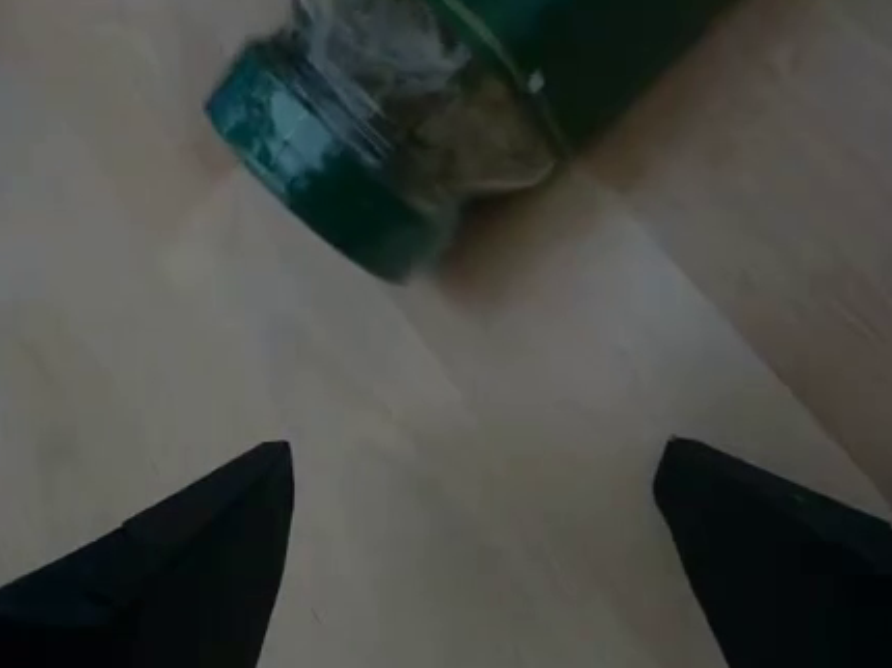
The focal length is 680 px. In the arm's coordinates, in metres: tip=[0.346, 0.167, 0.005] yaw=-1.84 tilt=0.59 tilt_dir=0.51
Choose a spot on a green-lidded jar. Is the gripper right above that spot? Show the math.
Green-lidded jar: at (407, 108)
Where the gripper would land: (493, 465)
Error right in the image ≈ -0.003 m
Error up in the image ≈ 0.051 m
Image right, in the arm's axes = (cos(yaw), sin(yaw)) = (cos(-1.84), sin(-1.84)) = (-0.266, -0.964)
Image up, in the arm's axes = (-sin(yaw), cos(yaw)) = (0.964, -0.266)
Move = error right × image right + error up × image up = -0.003 × (-0.266, -0.964) + 0.051 × (0.964, -0.266) = (0.050, -0.011) m
Target = tip + move = (0.346, 0.167) + (0.050, -0.011) = (0.396, 0.156) m
Distance to move = √(0.050² + (-0.011)²) = 0.051 m
Lined up (within 0.02 m)? 0.051 ≥ 0.02, so no
